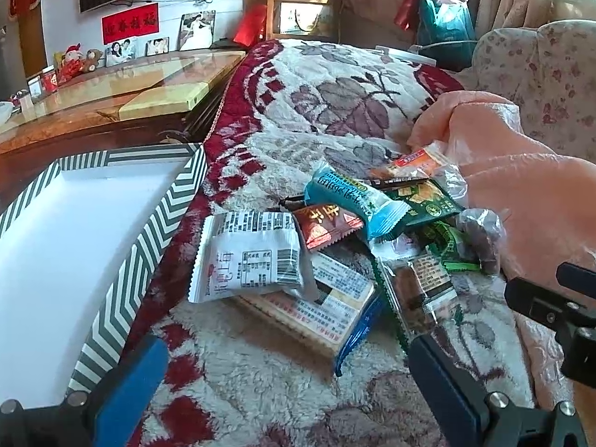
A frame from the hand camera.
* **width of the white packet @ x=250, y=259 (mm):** 64
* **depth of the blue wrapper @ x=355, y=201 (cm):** 20.6
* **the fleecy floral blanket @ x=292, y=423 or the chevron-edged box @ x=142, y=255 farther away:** chevron-edged box
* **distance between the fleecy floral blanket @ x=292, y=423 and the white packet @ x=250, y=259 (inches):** 3.8
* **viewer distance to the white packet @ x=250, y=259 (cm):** 16.3
